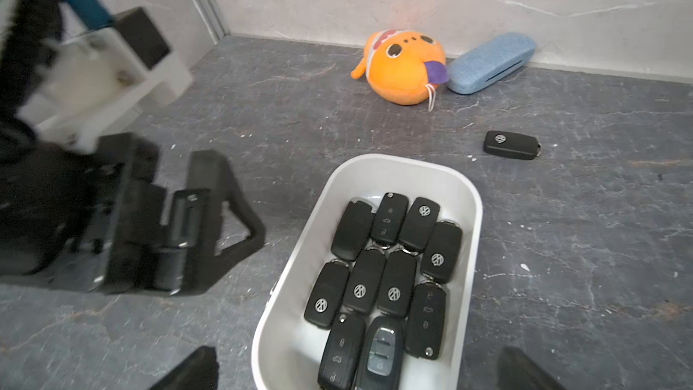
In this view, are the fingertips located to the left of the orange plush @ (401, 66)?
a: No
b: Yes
b
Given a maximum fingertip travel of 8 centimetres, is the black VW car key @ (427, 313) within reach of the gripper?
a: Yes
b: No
b
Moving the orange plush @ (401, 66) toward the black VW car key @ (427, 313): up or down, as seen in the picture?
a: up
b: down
b
